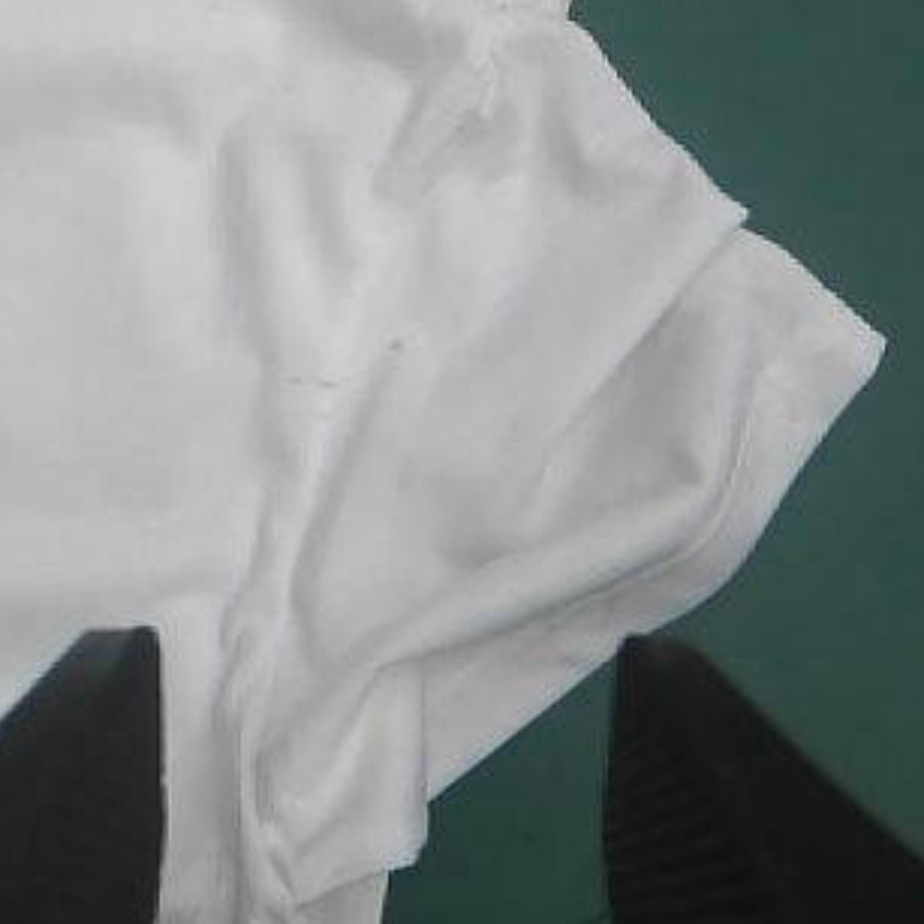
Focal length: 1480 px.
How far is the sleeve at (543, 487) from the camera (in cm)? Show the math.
Real size ≈ 19.0 cm
Edge pixels: (356, 878), (697, 170)
Size in pixels = √((697 − 356)² + (878 − 170)²) = 786 px
Depth = focal length × real size / size in pixels = 1480 × 19.0 / 786 = 35.8 cm
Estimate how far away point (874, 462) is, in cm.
36.2
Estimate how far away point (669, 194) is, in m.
0.37
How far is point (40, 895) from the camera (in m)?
0.08
